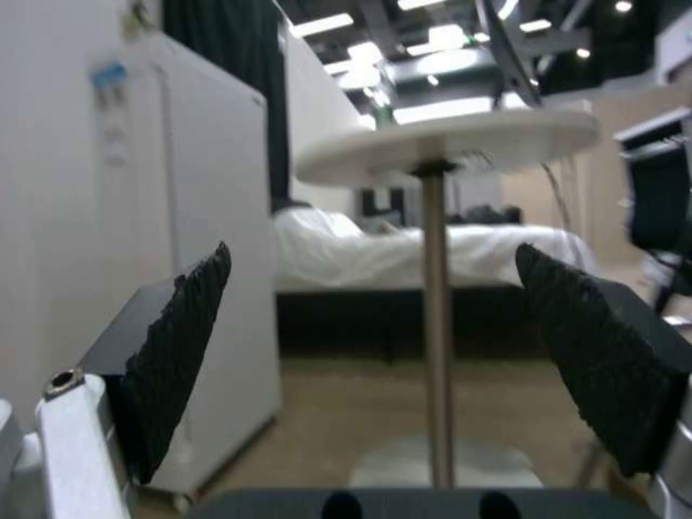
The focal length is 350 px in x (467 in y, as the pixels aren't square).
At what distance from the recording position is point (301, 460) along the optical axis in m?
1.222

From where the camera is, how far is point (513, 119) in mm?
642

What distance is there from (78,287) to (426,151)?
52.16 inches

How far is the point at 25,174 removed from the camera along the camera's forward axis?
115.1cm

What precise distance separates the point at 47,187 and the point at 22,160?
9.0 centimetres

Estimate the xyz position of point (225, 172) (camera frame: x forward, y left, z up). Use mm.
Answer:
(1179, 412, 214)

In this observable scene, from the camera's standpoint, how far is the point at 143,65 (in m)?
0.952

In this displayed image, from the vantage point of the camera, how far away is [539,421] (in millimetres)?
1326

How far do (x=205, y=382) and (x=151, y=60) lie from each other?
70.6 centimetres

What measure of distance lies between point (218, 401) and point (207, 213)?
1.495ft

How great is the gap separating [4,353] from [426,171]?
1347mm

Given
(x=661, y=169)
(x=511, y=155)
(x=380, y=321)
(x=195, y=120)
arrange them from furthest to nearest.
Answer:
(x=380, y=321) → (x=661, y=169) → (x=195, y=120) → (x=511, y=155)

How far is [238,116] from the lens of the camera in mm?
1240

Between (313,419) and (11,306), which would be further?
(313,419)

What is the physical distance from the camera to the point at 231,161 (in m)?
1.204

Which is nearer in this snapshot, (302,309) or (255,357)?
(255,357)

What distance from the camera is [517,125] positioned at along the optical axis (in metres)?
0.659

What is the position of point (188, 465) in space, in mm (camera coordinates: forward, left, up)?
(1020, 469, -456)

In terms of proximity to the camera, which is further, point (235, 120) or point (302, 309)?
point (302, 309)

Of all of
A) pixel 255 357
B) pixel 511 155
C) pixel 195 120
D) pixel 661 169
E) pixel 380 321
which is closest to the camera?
pixel 511 155

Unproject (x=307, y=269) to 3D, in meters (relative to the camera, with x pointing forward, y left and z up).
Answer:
(2.068, 0.242, -0.051)

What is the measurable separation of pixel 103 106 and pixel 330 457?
1099 millimetres

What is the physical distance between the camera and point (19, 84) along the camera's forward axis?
1141 millimetres
